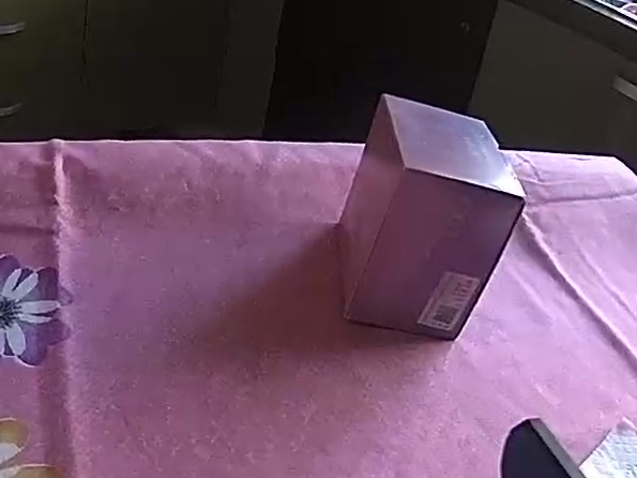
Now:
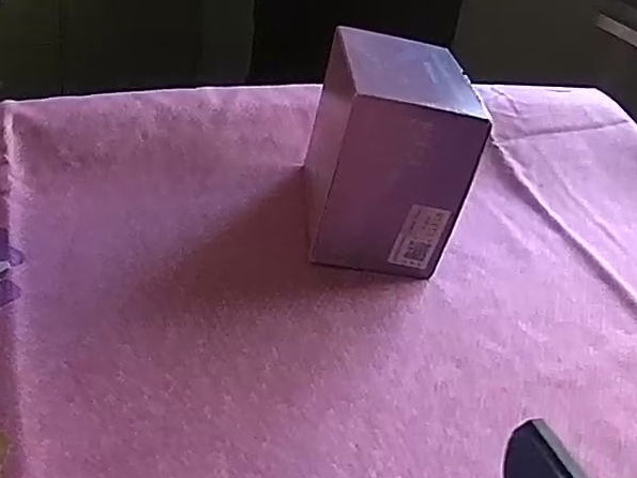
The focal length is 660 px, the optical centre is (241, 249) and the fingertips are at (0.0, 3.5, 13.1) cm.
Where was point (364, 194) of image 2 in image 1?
[402, 259]
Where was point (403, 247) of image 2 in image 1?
[432, 309]
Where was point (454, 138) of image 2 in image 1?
[490, 213]
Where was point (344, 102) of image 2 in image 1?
[389, 171]
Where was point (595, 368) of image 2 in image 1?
[604, 431]
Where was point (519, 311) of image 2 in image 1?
[536, 374]
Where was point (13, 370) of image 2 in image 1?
[65, 408]
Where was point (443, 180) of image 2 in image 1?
[476, 251]
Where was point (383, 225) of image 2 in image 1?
[417, 289]
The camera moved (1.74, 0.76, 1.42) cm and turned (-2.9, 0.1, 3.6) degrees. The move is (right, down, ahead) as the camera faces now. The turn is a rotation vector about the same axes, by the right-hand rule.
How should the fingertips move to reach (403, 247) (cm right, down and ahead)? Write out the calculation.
Match in image 1: (432, 309)
Lens distortion: too large to triangulate
Depth ≈ 25.9 cm
Right of the camera = (x - centre x) × depth / focal length = (403 - 241) × 25.9 / 660 = 6.4 cm
Down from the camera = (y - centre y) × depth / focal length = (247 - 249) × 25.9 / 660 = -0.1 cm
From the fingertips = (right, down, depth) - fingertips = (6.4, -0.1, 25.9) - (0.0, 3.5, 13.1) = (6.4, -3.6, 12.8) cm
Between the fingers? no
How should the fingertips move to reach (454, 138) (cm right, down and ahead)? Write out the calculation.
Match in image 1: (490, 213)
Lens distortion: too large to triangulate
Depth ≈ 23.0 cm
Right of the camera ≈ 7.8 cm
Down from the camera ≈ -4.0 cm
From the fingertips = (right, down, depth) - fingertips = (7.8, -4.0, 23.0) - (0.0, 3.5, 13.1) = (7.8, -7.5, 9.9) cm
Between the fingers? no
